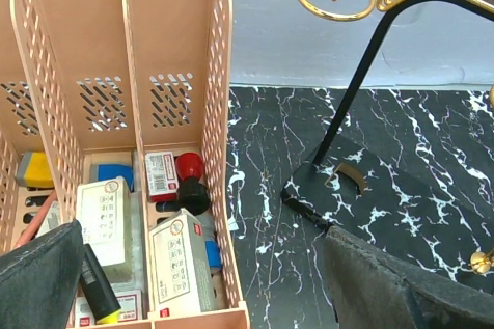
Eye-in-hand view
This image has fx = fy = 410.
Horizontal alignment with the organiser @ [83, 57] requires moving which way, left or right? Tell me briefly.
Going by the photo, left.
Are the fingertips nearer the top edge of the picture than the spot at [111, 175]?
No.
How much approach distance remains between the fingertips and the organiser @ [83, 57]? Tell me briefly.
Approximately 287 millimeters.
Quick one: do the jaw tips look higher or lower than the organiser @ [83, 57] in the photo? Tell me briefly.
The jaw tips are lower in the photo.
